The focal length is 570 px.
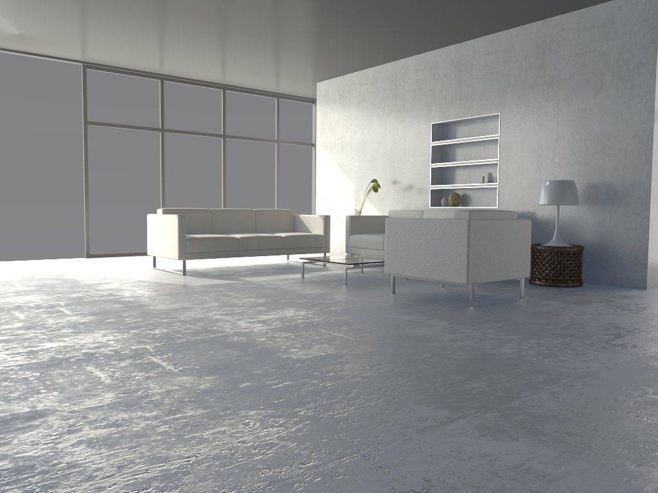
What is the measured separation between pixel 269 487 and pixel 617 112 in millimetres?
4838

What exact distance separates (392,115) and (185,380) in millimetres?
5568

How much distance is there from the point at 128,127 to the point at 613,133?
230 inches

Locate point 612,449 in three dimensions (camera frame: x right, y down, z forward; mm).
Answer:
(775, 554, 1557)

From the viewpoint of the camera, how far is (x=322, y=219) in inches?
260

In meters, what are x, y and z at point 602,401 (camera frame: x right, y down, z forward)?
(0.93, 0.53, 1.95)

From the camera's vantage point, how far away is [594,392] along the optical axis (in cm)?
204

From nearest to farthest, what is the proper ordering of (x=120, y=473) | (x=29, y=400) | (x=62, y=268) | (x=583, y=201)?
1. (x=120, y=473)
2. (x=29, y=400)
3. (x=583, y=201)
4. (x=62, y=268)

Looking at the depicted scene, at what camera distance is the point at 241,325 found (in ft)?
10.4

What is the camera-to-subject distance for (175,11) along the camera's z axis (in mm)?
5342

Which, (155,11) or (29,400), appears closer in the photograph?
(29,400)

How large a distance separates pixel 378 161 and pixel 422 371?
208 inches

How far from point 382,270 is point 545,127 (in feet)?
7.15

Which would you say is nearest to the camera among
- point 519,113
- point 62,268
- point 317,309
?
point 317,309

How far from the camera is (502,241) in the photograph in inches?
158

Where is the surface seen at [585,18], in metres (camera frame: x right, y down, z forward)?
(2.33, -2.07, 5.17)

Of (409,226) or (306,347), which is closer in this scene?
(306,347)

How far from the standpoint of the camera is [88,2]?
514 cm

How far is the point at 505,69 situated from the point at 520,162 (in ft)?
3.20

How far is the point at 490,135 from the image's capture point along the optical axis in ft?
20.5

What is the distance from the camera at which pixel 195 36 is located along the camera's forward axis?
240 inches

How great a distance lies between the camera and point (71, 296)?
4153 millimetres

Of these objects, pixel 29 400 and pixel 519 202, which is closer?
pixel 29 400
